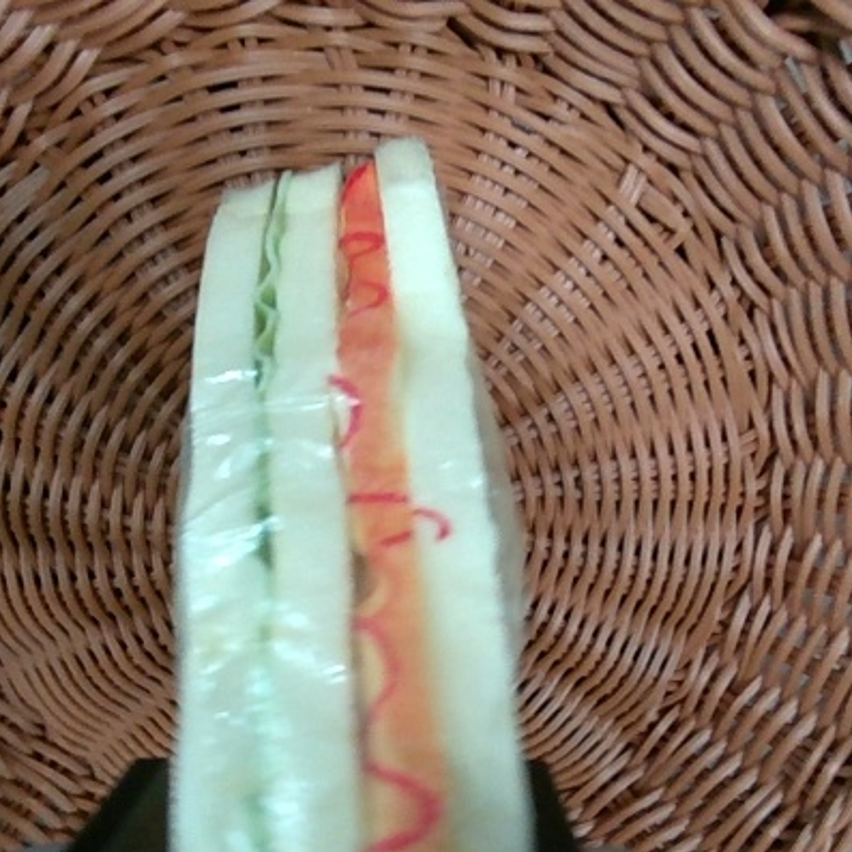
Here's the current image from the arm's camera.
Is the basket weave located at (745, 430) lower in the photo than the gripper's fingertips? No.
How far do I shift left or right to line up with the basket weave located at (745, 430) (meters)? From here, 0.099 m to the right.
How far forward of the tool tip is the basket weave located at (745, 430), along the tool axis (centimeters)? The basket weave located at (745, 430) is 6.0 cm ahead.
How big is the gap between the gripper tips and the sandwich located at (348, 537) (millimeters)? 63 mm away.
